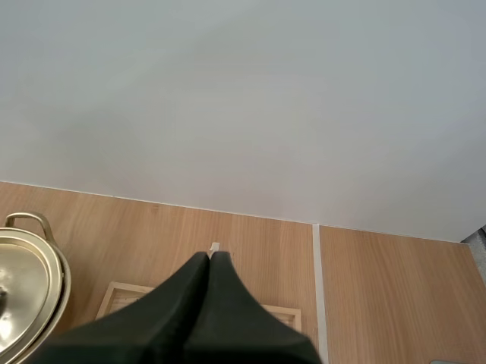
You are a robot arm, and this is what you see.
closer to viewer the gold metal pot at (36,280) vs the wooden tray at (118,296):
The gold metal pot.
